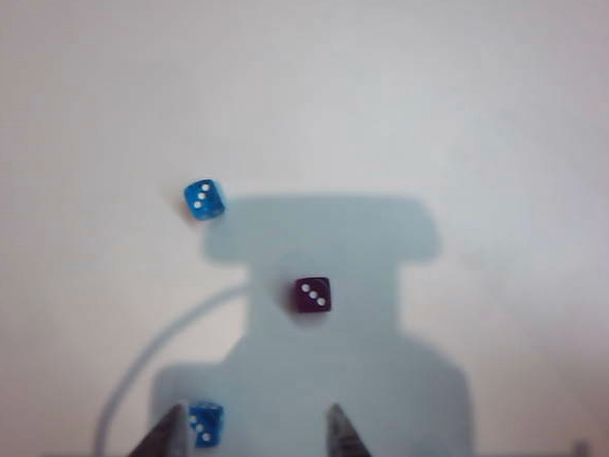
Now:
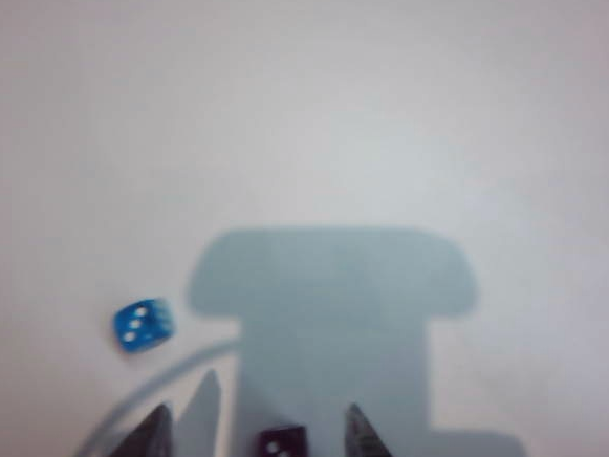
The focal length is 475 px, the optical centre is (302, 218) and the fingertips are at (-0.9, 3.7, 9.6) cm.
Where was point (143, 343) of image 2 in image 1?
[205, 213]
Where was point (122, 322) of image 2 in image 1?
[191, 193]
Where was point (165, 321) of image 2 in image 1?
[221, 197]
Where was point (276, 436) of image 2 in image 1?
[307, 281]
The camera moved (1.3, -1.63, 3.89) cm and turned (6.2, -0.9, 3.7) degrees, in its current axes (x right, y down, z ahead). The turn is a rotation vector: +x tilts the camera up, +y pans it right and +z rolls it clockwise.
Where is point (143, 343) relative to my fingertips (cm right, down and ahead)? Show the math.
Same point in image 1: (205, 213)
Lens distortion: small
Corrected for the turn = (205, 213) rotated by (-6.2, 0.9, -3.7) degrees = (214, 271)
Disparity in y = 271 - 343 = -72 px
Pixels from centre = 271 - 218 = 53 px
Depth = (focal length * move down - pixels from centre * move ahead) / disparity = (475 * (-1.63) - 53 * 3.89) / (-72) = (-774.25 - 206.17) / (-72) = -980.42 / (-72) = 13.6 cm
Right of the camera = (x - centre x) * depth / focal length = (143 - 302) * 13.6 / 475 = -4.6 cm
Down from the camera = (y - centre y) * depth / focal length = (343 - 218) * 13.6 / 475 = 3.6 cm
From the fingertips = (right, down, depth) - fingertips = (-4.6, 3.6, 13.6) - (-0.9, 3.7, 9.6) = (-3.7, -0.1, 4.0) cm
If I closed now, would that point be between the fingertips? no
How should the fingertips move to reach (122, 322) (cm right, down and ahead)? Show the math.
Same point in image 1: (191, 193)
Lens distortion: small
Corrected for the turn = (191, 193) rotated by (-6.2, 0.9, -3.7) degrees = (199, 251)
Disparity in x = 199 - 122 = 77 px
Pixels from centre = 199 - 302 = -103 px
Depth = (focal length * move right - pixels from centre * move ahead) / disparity = (475 * 1.3 - (-103) * 3.89) / 77 = (617.5 - (-400.67)) / 77 = 1018.17 / 77 = 13.2 cm
Right of the camera = (x - centre x) * depth / focal length = (122 - 302) * 13.2 / 475 = -5.0 cm
Down from the camera = (y - centre y) * depth / focal length = (322 - 218) * 13.2 / 475 = 2.9 cm
From the fingertips = (right, down, depth) - fingertips = (-5.0, 2.9, 13.2) - (-0.9, 3.7, 9.6) = (-4.1, -0.8, 3.6) cm
If I closed now, would that point be between the fingertips? no
